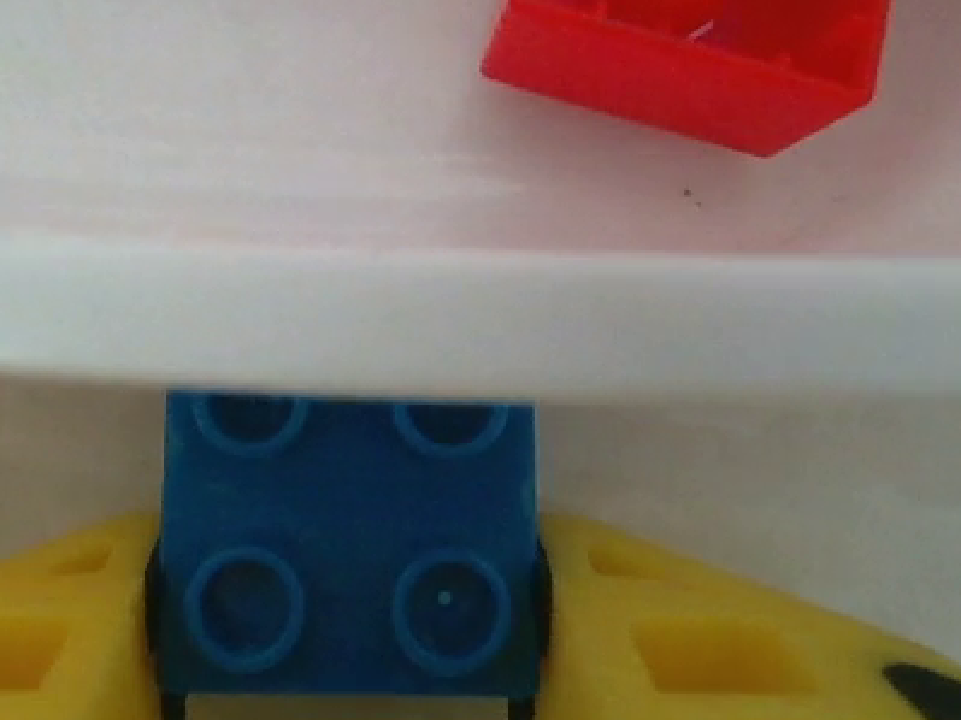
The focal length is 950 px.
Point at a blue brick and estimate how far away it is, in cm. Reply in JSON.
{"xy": [348, 543], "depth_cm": 7.7}
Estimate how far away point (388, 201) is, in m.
0.10
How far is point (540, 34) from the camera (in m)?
0.09
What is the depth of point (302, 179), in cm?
9.9
